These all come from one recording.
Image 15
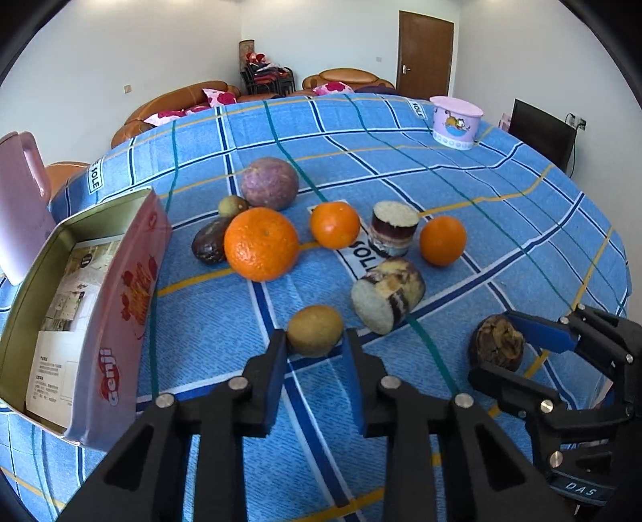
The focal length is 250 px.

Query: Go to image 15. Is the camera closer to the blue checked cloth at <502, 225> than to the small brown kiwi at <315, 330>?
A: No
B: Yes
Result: A
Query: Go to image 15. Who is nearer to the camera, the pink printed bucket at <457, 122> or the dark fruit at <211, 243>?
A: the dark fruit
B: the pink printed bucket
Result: A
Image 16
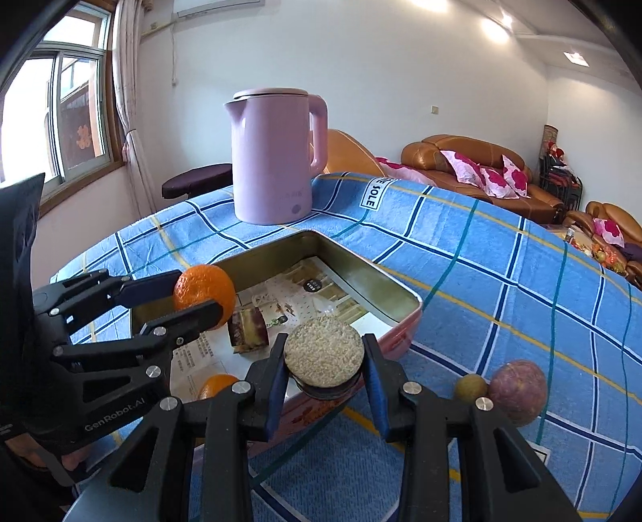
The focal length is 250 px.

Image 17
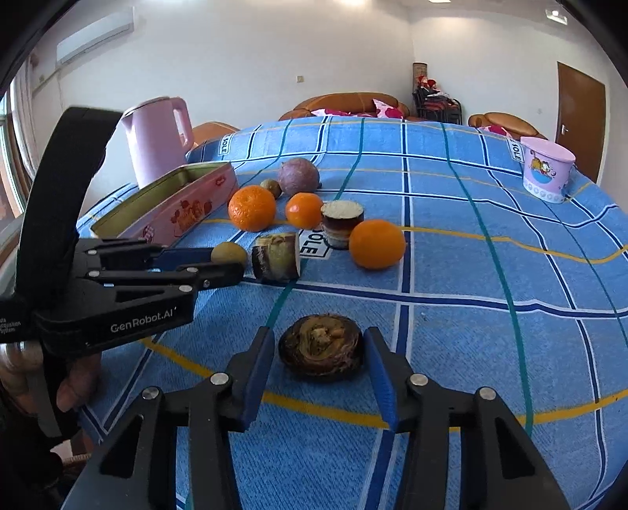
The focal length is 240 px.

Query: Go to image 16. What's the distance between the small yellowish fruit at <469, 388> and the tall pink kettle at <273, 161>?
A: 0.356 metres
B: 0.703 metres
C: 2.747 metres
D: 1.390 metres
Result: A
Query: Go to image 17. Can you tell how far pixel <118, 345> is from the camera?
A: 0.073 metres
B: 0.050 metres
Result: A
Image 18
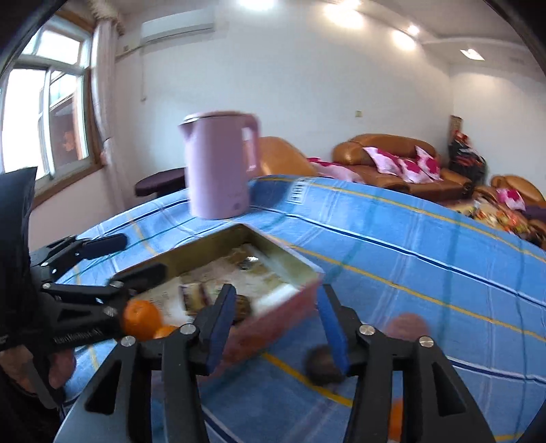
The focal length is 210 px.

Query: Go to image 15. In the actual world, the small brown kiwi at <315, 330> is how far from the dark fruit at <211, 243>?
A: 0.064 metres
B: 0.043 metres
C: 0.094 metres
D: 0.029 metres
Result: C
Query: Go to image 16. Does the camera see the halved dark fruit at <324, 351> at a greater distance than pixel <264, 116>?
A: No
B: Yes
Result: A
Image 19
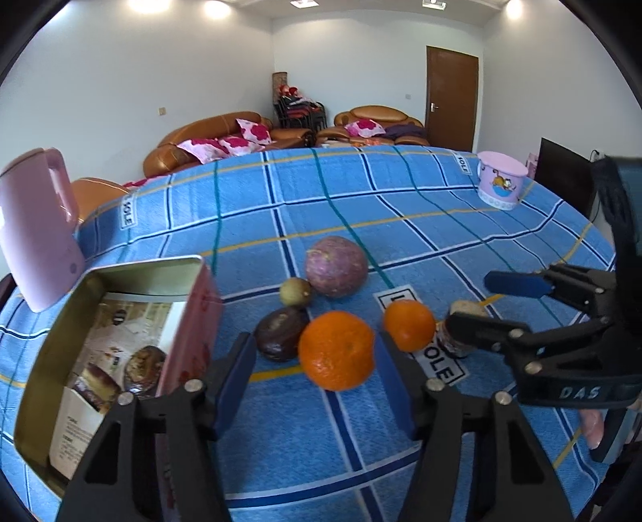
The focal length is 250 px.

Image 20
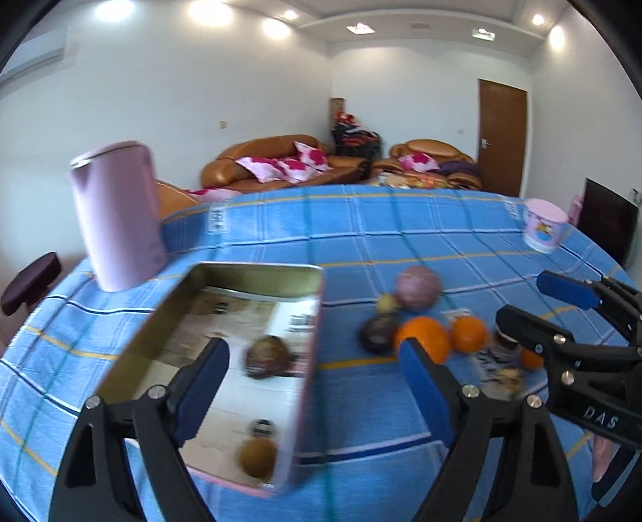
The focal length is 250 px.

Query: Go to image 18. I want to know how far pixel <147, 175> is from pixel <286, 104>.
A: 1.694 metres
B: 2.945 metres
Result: A
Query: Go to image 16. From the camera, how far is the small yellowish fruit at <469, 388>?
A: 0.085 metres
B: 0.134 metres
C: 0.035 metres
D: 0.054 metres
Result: B
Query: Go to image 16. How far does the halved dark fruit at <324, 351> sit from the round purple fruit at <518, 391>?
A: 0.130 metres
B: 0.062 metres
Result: A
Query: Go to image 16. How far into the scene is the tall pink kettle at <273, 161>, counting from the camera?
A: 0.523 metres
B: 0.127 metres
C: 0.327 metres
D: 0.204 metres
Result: C
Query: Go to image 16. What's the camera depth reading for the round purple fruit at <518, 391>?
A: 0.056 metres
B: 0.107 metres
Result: B
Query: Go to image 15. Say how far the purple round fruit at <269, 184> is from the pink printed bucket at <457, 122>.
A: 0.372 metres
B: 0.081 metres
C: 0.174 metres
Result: A
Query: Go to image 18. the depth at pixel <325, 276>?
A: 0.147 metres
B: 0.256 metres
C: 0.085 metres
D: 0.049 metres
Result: B
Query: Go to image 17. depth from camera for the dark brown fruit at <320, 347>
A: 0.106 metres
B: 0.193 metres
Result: A
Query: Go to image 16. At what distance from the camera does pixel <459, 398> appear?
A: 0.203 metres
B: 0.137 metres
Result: B
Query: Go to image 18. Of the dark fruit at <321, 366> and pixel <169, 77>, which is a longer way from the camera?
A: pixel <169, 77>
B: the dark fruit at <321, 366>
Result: A
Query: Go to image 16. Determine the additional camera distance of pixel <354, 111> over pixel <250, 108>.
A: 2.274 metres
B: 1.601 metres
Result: B
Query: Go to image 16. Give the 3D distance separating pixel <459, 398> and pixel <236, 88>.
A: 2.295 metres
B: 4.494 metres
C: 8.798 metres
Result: A
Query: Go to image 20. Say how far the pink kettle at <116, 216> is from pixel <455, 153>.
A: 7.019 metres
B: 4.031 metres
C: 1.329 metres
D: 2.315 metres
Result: B
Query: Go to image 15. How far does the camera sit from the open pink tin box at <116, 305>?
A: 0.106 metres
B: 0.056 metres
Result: A
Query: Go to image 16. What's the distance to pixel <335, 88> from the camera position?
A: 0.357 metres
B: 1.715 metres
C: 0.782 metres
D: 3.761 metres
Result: B
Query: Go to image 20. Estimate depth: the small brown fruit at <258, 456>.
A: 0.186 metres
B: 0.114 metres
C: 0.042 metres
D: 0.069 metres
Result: B
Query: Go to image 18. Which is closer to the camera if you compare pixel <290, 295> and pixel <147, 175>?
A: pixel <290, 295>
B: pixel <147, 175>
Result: A
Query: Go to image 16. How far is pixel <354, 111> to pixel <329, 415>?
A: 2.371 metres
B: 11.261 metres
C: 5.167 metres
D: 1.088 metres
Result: A
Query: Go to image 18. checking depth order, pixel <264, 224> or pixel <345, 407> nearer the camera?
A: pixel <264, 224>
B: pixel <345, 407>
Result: B
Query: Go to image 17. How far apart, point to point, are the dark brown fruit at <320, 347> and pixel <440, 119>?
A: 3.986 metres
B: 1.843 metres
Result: A
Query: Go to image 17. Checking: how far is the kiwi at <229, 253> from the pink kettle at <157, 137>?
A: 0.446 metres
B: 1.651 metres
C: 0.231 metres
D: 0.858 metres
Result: A
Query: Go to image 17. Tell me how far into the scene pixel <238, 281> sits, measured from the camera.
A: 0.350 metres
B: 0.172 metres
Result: B
